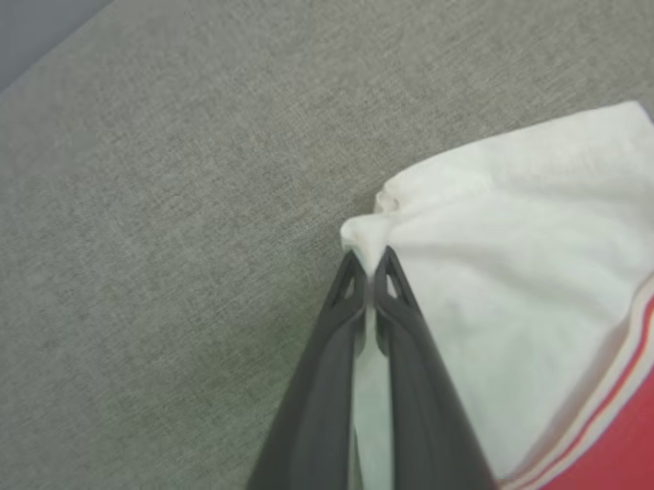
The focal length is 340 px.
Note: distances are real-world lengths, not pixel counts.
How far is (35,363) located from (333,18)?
0.564 ft

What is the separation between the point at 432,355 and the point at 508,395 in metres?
0.059

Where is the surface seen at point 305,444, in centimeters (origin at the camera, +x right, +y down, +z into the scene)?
(-0.3, 3.2, 5.5)

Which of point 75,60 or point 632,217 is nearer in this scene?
point 632,217

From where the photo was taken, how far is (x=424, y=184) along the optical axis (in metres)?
0.108

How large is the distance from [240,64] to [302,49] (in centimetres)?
2.4

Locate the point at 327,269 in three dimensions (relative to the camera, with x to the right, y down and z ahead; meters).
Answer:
(0.000, 0.009, 0.117)

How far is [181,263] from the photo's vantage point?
0.405ft

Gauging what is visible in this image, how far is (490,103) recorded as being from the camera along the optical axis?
110 millimetres

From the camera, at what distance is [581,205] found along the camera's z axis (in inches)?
4.06

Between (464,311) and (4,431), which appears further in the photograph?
(4,431)

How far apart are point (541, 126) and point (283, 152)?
0.090 metres

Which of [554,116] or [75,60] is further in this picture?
[75,60]

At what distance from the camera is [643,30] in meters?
0.104

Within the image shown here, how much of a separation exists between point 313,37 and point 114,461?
173 mm

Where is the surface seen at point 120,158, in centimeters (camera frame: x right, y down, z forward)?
(-7.7, -3.3, 12.9)

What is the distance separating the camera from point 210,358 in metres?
0.122

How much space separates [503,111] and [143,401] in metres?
0.165

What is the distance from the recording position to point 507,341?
106mm

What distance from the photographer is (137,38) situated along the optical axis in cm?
13.3

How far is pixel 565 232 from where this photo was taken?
0.341 feet
